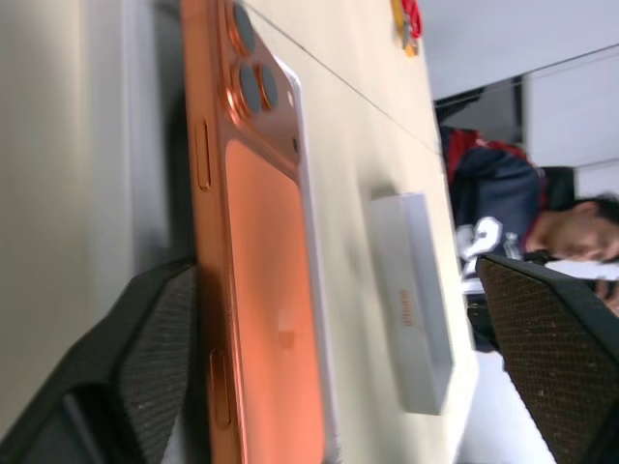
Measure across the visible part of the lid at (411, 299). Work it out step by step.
True size: about 19.3 cm
Opposite edges: (393, 196), (431, 414)
Size in pixels = sqrt((431 - 393)^2 + (414 - 196)^2) = 221 px
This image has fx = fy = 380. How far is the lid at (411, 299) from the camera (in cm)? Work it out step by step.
Distance from the camera = focal length * true size / size in pixels = 380 * 19.3 / 221 = 33.2 cm
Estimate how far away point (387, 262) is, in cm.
32.9
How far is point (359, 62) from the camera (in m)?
0.357
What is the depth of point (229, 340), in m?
0.094
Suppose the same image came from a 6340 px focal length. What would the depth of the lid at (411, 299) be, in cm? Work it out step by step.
Distance from the camera = focal length * true size / size in pixels = 6340 * 19.3 / 221 = 553.7 cm
